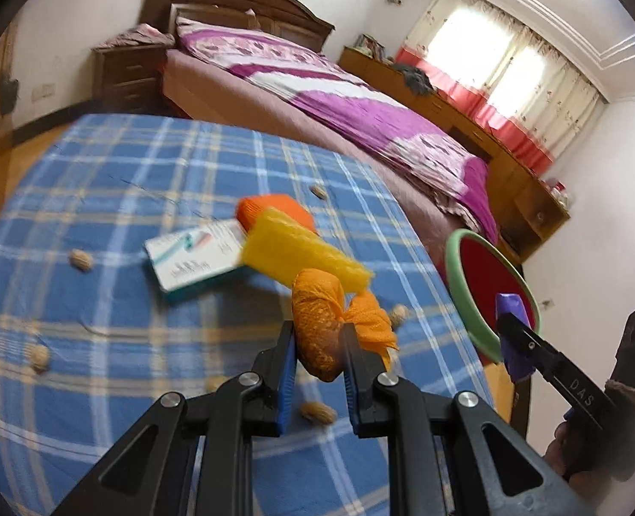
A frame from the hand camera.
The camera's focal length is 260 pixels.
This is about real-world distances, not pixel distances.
Find the distance between the point at (471, 315) and the point at (273, 335).
Approx. 25.9 cm

how far away is the point at (518, 166) from the camera in this shot
Approx. 206.3 cm

Which is the closer of the two, the point at (337, 70) or the point at (181, 77)?
The point at (181, 77)

